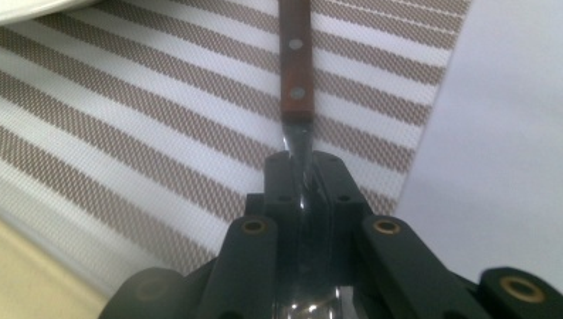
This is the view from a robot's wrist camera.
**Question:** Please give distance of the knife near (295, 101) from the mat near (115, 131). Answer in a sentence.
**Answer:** It comes to 0.077 metres.

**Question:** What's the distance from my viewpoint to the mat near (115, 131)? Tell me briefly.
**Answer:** 0.128 metres.

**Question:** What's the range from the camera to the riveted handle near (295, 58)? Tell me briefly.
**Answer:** 0.139 metres or so.

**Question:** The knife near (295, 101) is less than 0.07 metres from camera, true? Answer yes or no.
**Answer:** no

